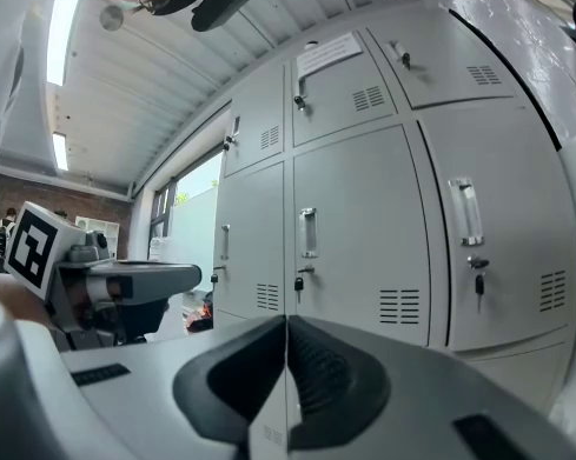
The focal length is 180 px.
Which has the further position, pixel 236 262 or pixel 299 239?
pixel 236 262

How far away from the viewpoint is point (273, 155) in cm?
47.4

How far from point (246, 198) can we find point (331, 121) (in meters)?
0.310

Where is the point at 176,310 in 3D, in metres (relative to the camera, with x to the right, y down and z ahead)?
(-0.979, 0.704, 1.337)

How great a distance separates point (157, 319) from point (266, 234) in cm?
32.8

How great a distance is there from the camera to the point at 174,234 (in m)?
2.532

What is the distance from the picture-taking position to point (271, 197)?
0.456 m

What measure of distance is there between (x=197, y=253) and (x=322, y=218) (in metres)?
2.121

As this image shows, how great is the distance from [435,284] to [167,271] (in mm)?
362

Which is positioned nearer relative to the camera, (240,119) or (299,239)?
(299,239)

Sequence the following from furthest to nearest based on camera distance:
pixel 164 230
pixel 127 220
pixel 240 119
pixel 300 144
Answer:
1. pixel 127 220
2. pixel 164 230
3. pixel 240 119
4. pixel 300 144

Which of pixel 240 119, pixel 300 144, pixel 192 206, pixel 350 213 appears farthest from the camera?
pixel 192 206

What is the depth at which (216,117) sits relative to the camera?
66.49 inches

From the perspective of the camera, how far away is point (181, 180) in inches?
108.97

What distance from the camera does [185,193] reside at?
2601 mm

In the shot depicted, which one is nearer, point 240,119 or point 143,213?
point 240,119

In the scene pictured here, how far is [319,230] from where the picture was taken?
0.366m

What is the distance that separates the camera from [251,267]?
1.513ft

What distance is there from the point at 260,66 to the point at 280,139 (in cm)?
141.4

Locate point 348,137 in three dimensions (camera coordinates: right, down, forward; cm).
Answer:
(13.3, -20.7, 35.6)

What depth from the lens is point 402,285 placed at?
0.263 m

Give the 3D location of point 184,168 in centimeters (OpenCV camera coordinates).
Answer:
(-171.9, -101.1, 261.9)

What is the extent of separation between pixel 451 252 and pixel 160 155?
3357 mm
